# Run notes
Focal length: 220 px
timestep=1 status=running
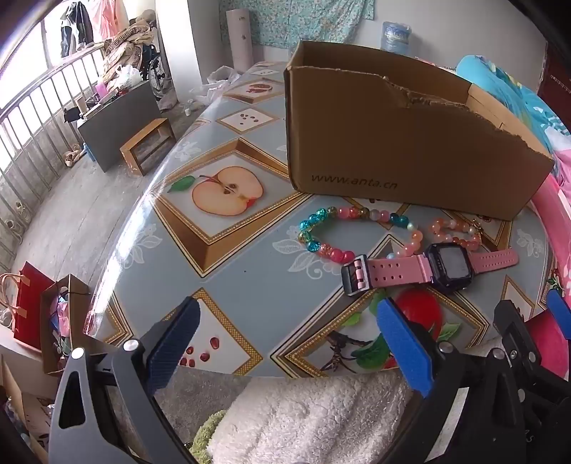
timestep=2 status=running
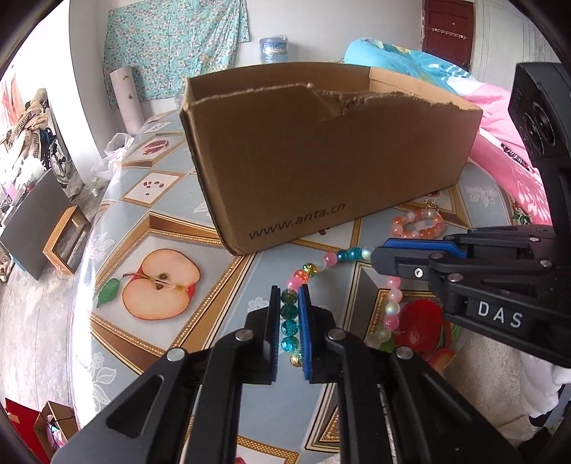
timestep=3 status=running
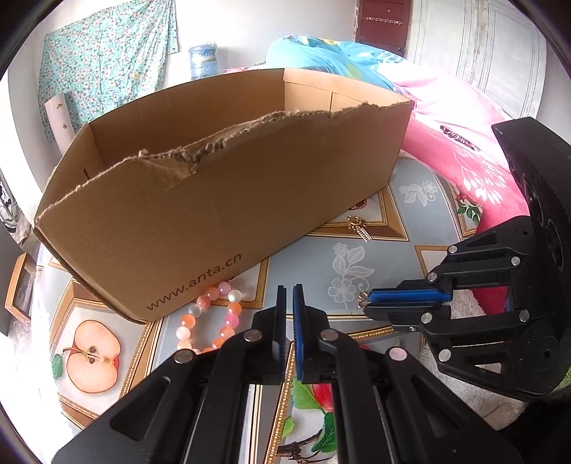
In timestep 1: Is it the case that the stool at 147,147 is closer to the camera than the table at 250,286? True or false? False.
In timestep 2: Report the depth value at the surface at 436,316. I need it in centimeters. 12
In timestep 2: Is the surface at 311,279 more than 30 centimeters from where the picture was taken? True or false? False.
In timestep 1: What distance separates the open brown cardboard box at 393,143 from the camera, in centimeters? 13
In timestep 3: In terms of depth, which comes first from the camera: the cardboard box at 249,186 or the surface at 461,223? cardboard box at 249,186
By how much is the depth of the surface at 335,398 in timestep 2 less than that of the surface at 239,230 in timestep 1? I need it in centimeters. 8
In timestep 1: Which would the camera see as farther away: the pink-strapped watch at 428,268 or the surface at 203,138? surface at 203,138
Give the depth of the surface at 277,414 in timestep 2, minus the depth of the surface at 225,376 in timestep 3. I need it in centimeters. 4
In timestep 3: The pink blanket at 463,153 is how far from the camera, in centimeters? 30
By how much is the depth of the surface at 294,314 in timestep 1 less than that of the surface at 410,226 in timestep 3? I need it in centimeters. 7
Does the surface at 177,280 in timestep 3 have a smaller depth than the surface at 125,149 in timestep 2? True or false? True.
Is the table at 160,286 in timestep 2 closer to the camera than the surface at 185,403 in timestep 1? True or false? True.
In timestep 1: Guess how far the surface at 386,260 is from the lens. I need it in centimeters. 14
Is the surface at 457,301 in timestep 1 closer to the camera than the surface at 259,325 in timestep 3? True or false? False.
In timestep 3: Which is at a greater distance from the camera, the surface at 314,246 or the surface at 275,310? surface at 314,246
